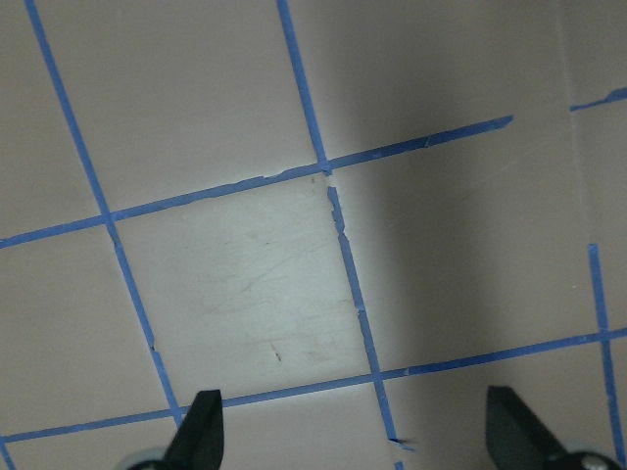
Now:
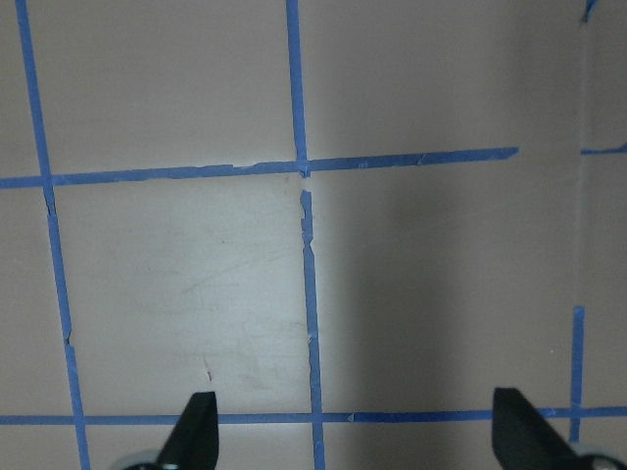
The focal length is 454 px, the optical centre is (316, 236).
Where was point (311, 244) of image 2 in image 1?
[344, 231]
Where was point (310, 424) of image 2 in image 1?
[372, 383]
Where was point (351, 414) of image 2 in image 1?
[406, 369]
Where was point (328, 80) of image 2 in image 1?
[334, 86]
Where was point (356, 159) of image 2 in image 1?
[370, 150]
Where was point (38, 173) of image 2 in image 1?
[99, 213]
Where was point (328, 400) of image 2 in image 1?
[384, 361]
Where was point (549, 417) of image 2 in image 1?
[579, 343]
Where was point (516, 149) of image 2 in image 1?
[511, 117]
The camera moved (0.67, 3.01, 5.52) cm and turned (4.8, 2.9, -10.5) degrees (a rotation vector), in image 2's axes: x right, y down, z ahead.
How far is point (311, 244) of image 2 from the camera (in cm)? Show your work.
Same point in image 1: (344, 231)
Lens distortion: small
With the camera's turn undone = (344, 231) rotated by (-4.8, -2.9, 10.5) degrees = (318, 272)
Shift in y = 272 - 244 = 28 px
Pixels from centre = 272 - 236 = 36 px
Depth = (focal length * move down - pixels from centre * move ahead) / shift = (454 * 3.01 - 36 * 5.52) / 28 = (1366.54 - 198.72) / 28 = 1167.82 / 28 = 41.7 cm
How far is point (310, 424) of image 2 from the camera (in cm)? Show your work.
Same point in image 1: (372, 383)
Lens distortion: small
With the camera's turn undone = (372, 383) rotated by (-4.8, -2.9, 10.5) degrees = (318, 431)
Shift in x = 318 - 310 = 8 px, too small to triangulate
Depth ~ 44.3 cm
